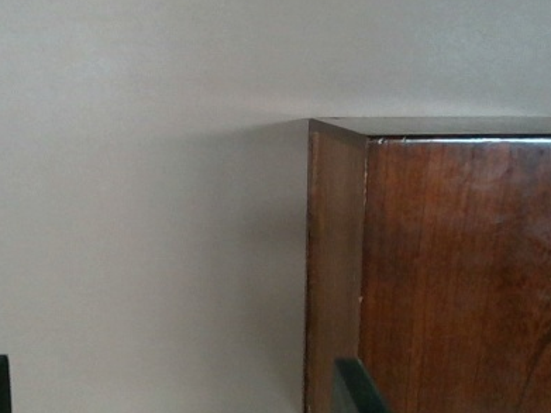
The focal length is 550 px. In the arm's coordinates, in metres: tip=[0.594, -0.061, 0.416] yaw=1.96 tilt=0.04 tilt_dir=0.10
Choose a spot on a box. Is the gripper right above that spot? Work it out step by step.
Box: pixel (496, 302)
Where the gripper would land: (200, 187)
Gap right in the image ≈ 0.211 m
Gap up in the image ≈ -0.054 m
Image right, in the arm's axes = (cos(yaw), sin(yaw)) = (cos(1.96), sin(1.96)) = (-0.379, 0.925)
Image up, in the arm's axes = (-sin(yaw), cos(yaw)) = (-0.925, -0.379)
Move = gap right * image right + gap up * image up = 0.211 * (-0.379, 0.925) + (-0.054) * (-0.925, -0.379) = (-0.030, 0.216) m
New position = tip + move = (0.594, -0.061) + (-0.030, 0.216) = (0.564, 0.155) m
Distance to move = sqrt((-0.030)^2 + 0.216^2) = 0.218 m
Lined up (within 0.02 m)? 0.218 >= 0.02, so no
